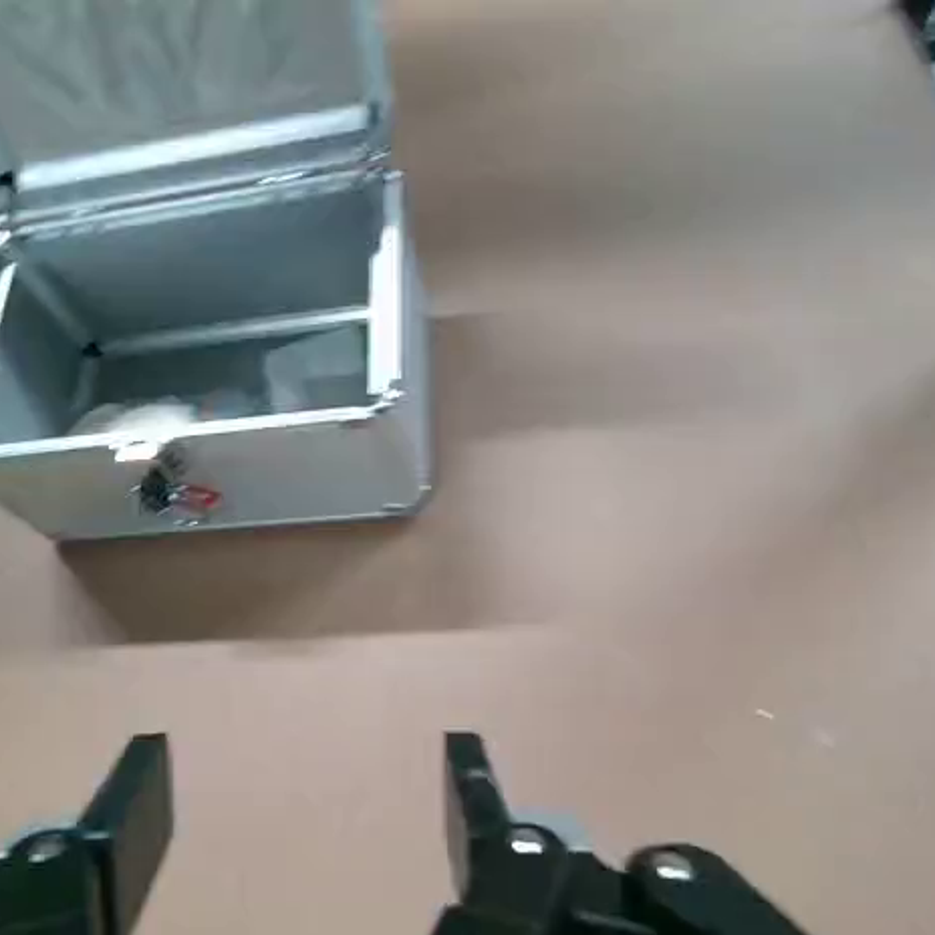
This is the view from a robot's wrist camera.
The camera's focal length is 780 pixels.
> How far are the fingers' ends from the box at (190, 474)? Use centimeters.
27 centimeters
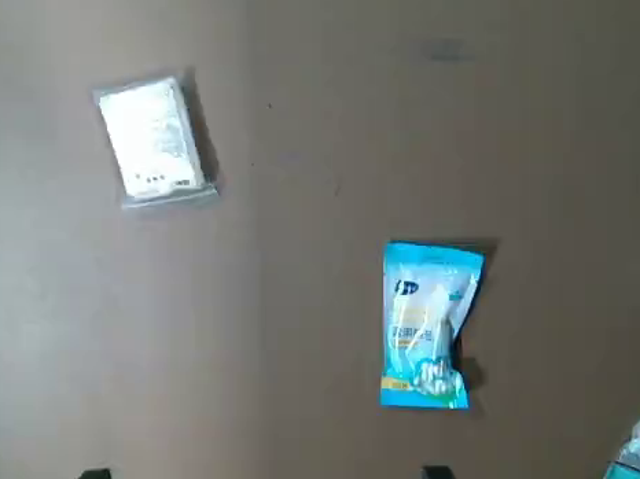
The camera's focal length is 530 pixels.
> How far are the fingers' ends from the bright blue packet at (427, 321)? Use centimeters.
40 centimeters
